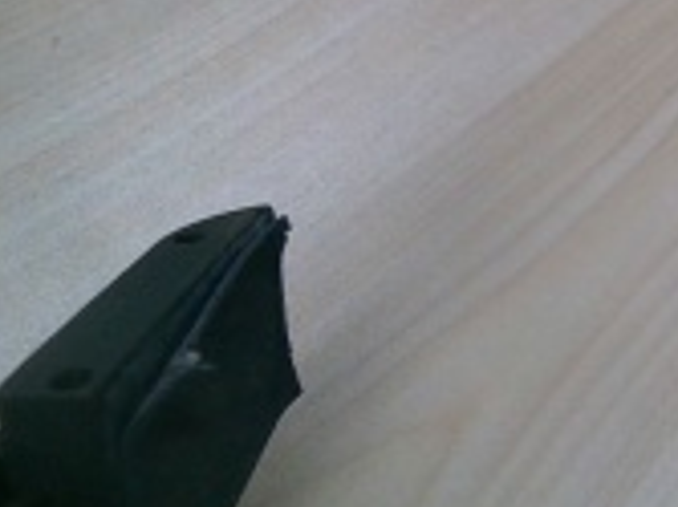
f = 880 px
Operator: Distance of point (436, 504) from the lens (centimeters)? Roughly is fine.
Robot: 14
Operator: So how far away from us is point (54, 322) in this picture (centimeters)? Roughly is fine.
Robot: 14
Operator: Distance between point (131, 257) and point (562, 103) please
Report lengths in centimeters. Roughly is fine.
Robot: 9
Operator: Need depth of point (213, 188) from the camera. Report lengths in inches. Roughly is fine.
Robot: 6
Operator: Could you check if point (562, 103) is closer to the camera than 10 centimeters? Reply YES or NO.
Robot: NO
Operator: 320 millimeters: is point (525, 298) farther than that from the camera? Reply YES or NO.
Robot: NO
